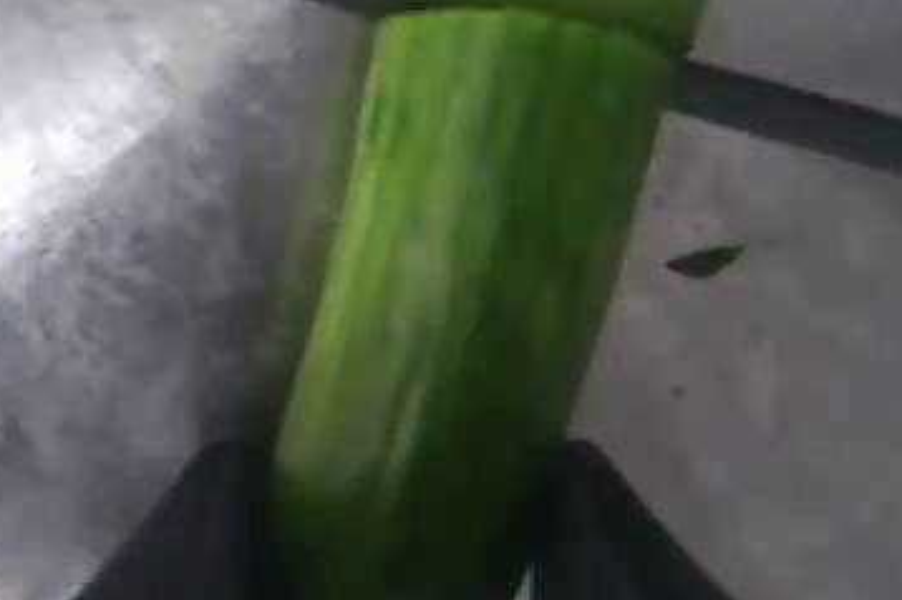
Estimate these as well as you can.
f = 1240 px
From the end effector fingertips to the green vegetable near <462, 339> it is 1 inch.
